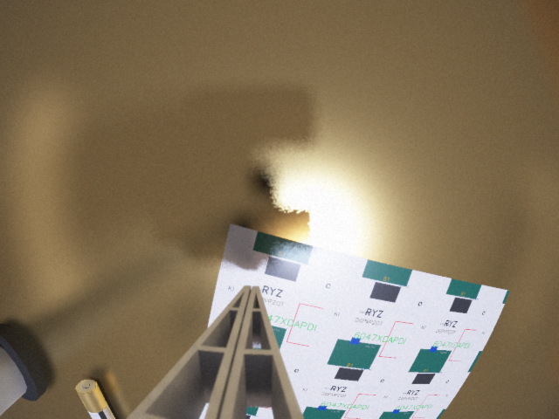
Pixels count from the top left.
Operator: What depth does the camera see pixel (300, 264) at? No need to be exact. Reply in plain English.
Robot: The distance between the lens and pixel (300, 264) is 147 millimetres.
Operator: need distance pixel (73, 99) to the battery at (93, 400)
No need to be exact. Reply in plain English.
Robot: The distance separating pixel (73, 99) and the battery at (93, 400) is roughly 230 millimetres.
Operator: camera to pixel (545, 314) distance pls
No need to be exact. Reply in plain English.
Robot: The camera sees pixel (545, 314) at a depth of 152 millimetres.
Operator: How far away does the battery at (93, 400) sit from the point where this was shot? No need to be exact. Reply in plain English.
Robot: Along the camera's viewing axis, the battery at (93, 400) is 144 millimetres out.
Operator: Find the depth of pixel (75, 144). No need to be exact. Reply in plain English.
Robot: From the viewpoint of this photo, pixel (75, 144) is 141 millimetres away.
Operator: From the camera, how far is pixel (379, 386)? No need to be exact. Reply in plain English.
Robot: The estimated depth of pixel (379, 386) from the camera is 156 millimetres.
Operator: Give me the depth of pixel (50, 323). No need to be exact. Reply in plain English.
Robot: The depth of pixel (50, 323) is 155 millimetres.
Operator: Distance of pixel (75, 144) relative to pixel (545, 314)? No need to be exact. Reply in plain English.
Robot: Measured point to point, pixel (545, 314) and pixel (75, 144) are 408 millimetres apart.
